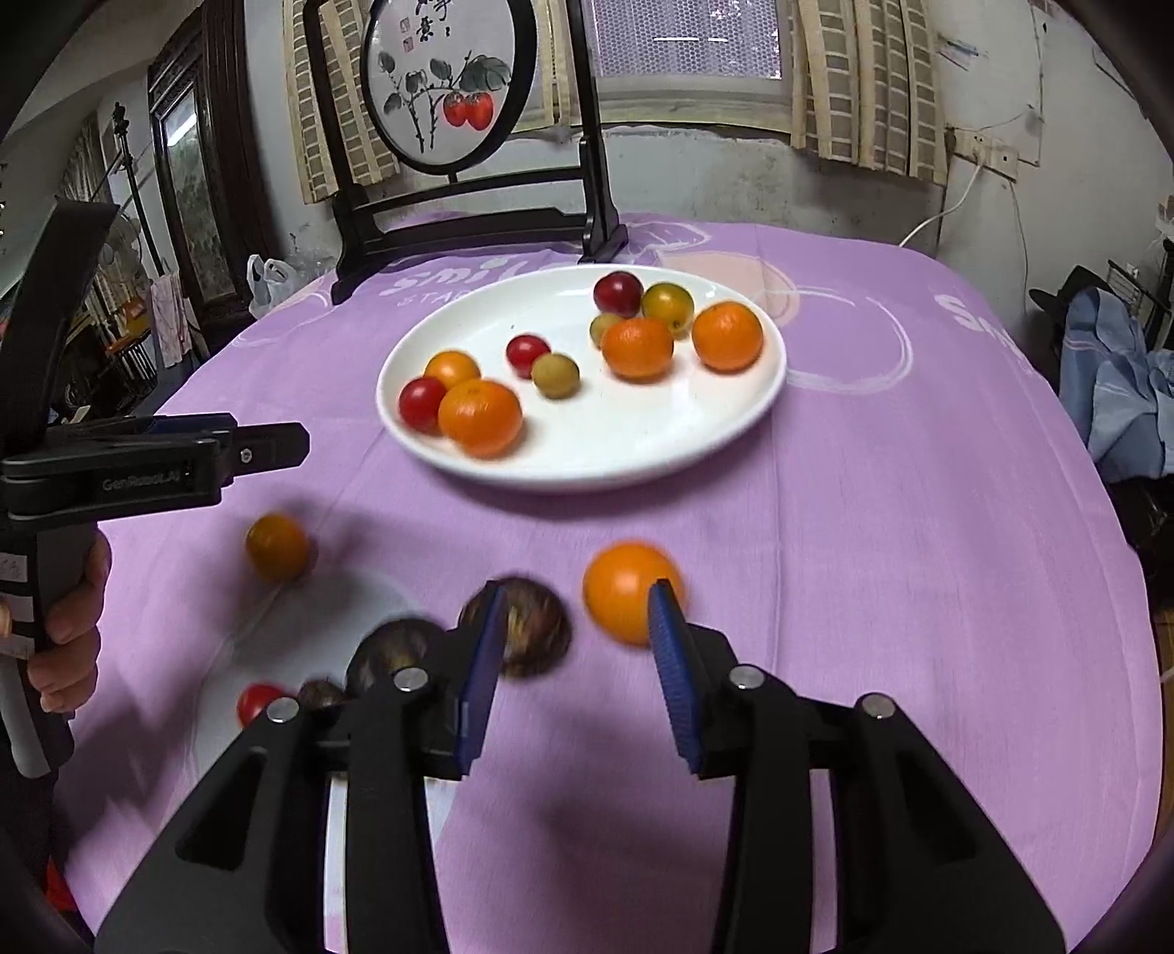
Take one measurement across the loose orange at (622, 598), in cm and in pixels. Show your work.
Real size ≈ 3.6 cm
Opposite edges: (598, 625), (665, 552)
Size in pixels = √((665 - 598)² + (625 - 552)²) = 99 px
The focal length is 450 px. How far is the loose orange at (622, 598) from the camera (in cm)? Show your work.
Distance from the camera = focal length · real size / size in pixels = 450 · 3.6 / 99 = 16.4 cm
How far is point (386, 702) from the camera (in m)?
0.069
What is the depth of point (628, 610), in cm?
15.1
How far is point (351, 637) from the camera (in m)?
0.178
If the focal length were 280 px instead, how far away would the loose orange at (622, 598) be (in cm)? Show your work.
Distance from the camera = focal length · real size / size in pixels = 280 · 3.6 / 99 = 10.2 cm
